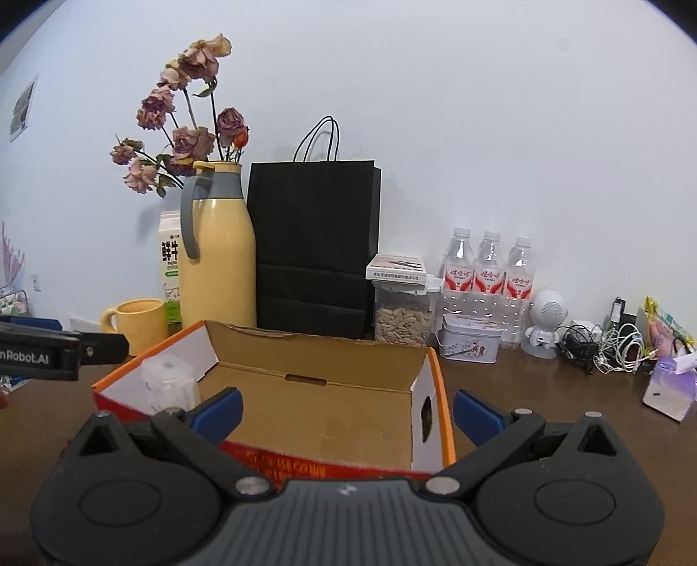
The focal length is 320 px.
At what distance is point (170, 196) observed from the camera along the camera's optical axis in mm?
699

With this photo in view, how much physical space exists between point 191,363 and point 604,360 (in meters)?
0.751

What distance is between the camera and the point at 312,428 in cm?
34.3

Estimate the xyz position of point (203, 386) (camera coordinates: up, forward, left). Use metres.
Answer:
(-0.098, 0.400, 0.198)

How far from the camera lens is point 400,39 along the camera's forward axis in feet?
1.661

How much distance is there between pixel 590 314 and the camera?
1.921 ft

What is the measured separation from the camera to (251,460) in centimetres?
21.1

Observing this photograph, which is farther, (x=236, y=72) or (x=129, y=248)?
(x=129, y=248)

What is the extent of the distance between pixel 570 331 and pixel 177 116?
1.072 m

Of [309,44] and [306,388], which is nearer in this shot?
[306,388]

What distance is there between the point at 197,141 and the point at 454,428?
1.974 ft

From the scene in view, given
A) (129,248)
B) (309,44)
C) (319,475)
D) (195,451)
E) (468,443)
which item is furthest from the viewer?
(129,248)

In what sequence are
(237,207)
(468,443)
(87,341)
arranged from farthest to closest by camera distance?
(237,207), (468,443), (87,341)

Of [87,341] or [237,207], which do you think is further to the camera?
[237,207]

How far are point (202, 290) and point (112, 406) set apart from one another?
277 millimetres

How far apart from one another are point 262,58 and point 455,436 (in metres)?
0.854

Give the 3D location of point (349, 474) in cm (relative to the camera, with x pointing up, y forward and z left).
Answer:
(-10.9, 20.0, 0.0)

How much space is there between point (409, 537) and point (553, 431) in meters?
0.061

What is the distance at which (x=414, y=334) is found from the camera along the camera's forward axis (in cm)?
55.1

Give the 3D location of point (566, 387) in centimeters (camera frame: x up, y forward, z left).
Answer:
(-12.3, 44.5, -36.4)

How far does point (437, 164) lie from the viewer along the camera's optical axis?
1.908 ft

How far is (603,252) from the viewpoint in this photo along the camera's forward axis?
540mm

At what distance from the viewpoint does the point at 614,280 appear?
548mm
